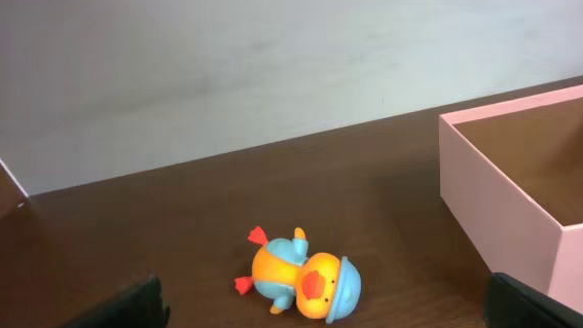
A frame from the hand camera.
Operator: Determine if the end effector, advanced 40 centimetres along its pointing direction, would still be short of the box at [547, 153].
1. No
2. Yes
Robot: 1.
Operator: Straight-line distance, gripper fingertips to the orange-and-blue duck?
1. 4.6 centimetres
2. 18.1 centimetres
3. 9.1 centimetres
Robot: 2.
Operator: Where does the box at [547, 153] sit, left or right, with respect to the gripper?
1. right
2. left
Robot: 1.
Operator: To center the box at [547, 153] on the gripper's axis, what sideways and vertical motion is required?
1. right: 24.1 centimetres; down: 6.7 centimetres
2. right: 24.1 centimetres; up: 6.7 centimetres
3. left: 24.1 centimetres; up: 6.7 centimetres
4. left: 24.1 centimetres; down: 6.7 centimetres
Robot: 1.
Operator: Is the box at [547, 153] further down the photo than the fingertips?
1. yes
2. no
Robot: 2.
